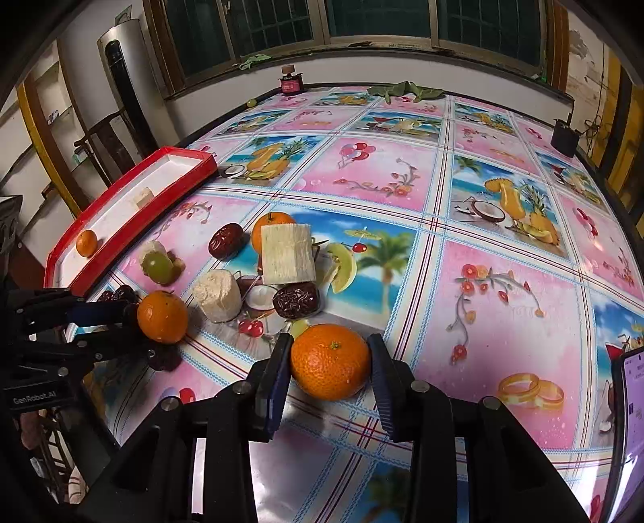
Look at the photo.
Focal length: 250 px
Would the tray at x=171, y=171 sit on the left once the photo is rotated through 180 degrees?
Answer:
no
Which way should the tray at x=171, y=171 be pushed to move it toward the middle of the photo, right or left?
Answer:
right
